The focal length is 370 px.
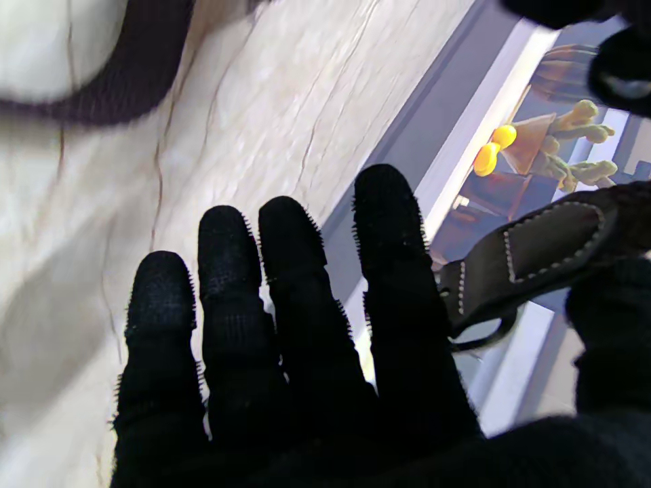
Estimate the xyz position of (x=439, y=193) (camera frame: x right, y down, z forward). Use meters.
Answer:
(0.148, -0.066, 0.478)

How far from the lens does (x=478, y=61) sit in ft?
1.90

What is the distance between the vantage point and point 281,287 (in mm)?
108

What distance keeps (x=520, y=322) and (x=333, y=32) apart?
0.33 m

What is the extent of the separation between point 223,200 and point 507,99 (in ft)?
1.51

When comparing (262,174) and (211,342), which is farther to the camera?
(262,174)

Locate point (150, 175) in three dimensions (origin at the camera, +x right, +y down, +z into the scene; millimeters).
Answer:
(-94, -37, 199)

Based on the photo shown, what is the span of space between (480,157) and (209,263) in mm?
464

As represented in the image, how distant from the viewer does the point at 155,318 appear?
0.335 feet

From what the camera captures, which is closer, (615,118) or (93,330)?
(93,330)

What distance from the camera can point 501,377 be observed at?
363mm

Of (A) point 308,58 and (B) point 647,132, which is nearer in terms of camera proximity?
(A) point 308,58

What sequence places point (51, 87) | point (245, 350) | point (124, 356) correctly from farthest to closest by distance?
1. point (124, 356)
2. point (51, 87)
3. point (245, 350)

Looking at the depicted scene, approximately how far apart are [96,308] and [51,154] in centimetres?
9.7

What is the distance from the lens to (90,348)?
0.22m

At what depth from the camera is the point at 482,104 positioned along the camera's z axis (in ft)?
1.75

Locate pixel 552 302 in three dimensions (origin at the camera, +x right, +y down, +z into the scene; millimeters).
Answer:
(240, 62, 384)

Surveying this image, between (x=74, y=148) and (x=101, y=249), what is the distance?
5.8 cm

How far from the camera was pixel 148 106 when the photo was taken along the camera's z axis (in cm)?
17.8

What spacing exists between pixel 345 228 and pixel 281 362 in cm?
39.3

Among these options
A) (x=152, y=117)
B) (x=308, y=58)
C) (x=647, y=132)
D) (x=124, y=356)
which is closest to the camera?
(x=152, y=117)

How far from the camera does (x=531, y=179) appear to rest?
0.46 m

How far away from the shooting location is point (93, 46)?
144 mm
